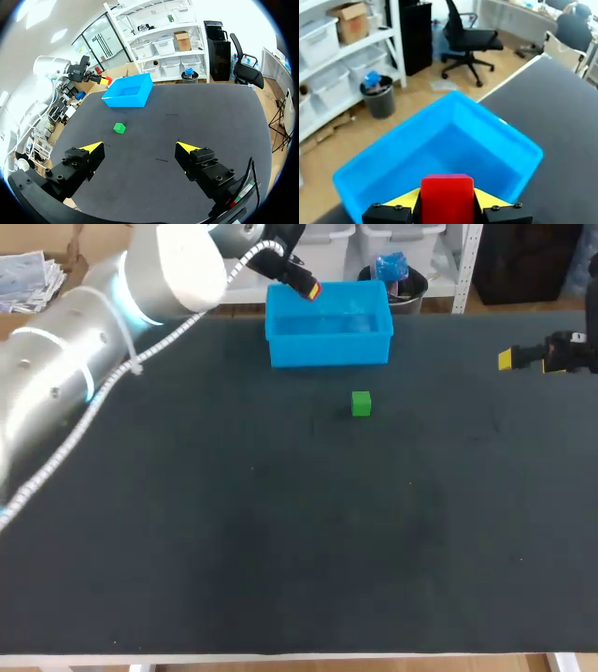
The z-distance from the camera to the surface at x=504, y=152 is 25.8 cm.
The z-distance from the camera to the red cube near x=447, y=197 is 9.6 cm.
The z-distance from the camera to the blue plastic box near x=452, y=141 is 29.3 cm.
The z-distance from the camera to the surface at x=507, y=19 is 252.4 cm.
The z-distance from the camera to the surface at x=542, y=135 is 31.7 cm.
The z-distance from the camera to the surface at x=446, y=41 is 175.9 cm.
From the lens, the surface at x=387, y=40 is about 128.7 cm away.
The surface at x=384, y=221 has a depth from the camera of 6.5 cm.
